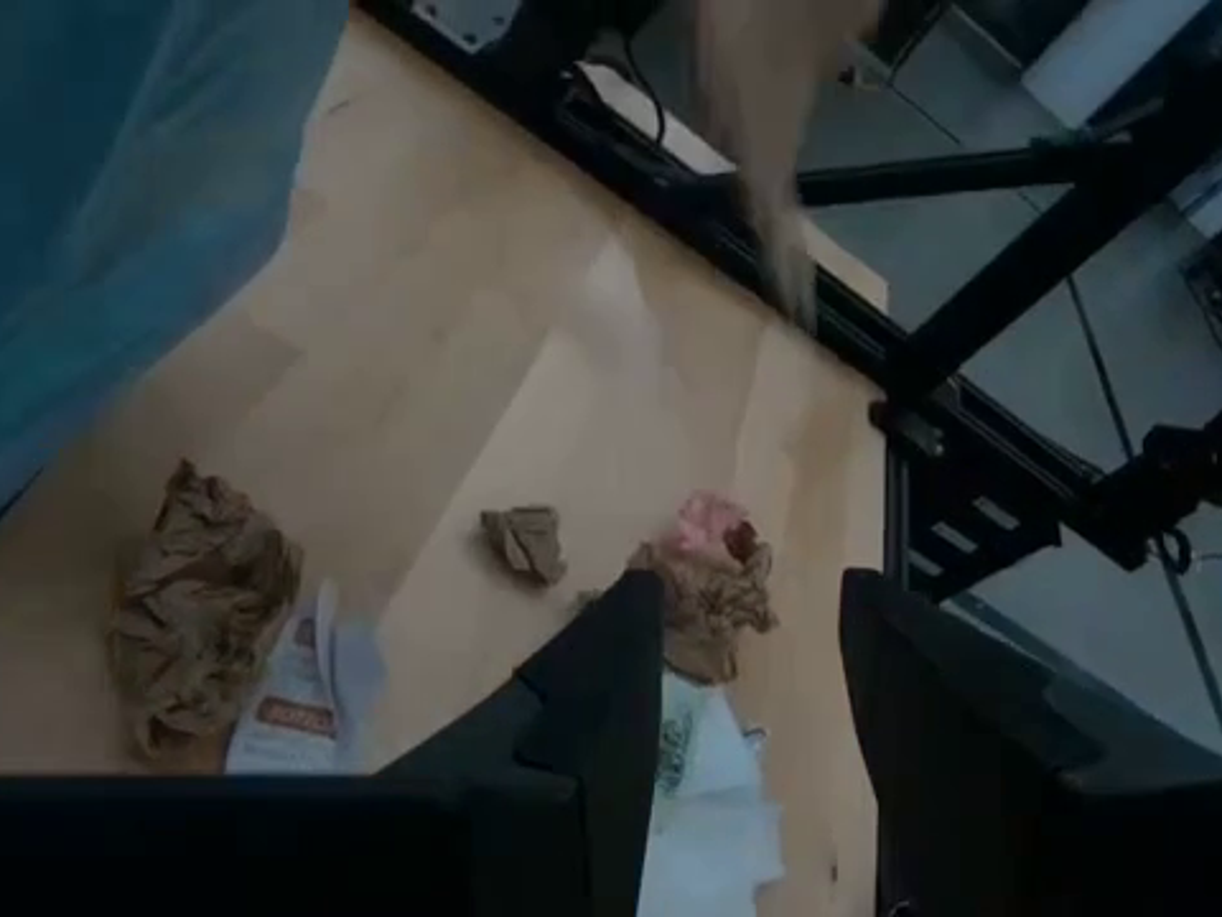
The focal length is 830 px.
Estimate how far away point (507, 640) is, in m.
0.337
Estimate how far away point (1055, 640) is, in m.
1.940
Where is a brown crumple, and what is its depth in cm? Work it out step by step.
Position in the image: (207, 589)
Endpoints: (140, 749), (248, 499)
Size in the image = sqrt((248 - 140)^2 + (749 - 499)^2) = 272 px
Real size: about 8.3 cm
Distance from the camera = focal length * real size / size in the image = 830 * 8.3 / 272 = 25.3 cm
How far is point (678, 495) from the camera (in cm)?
45.0
